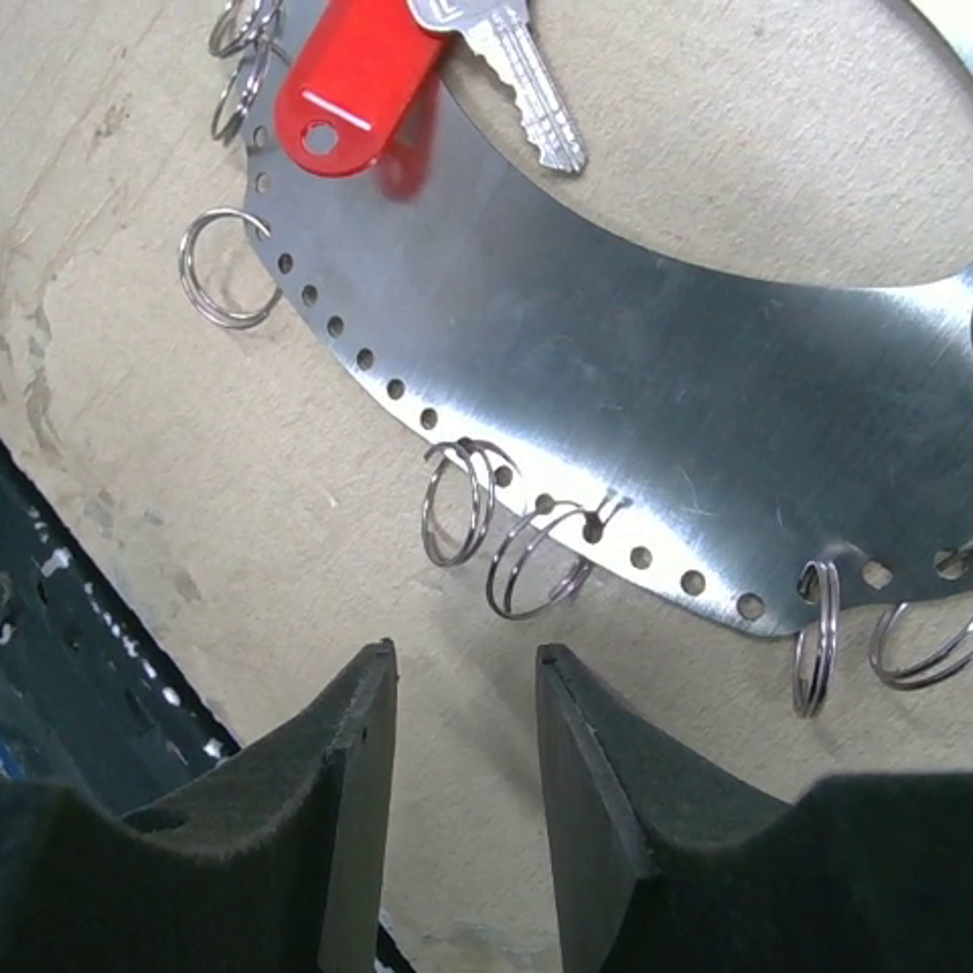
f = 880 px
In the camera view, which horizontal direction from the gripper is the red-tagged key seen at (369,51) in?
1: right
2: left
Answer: 2: left
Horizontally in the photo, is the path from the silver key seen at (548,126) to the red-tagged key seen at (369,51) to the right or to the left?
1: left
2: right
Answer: 1: left
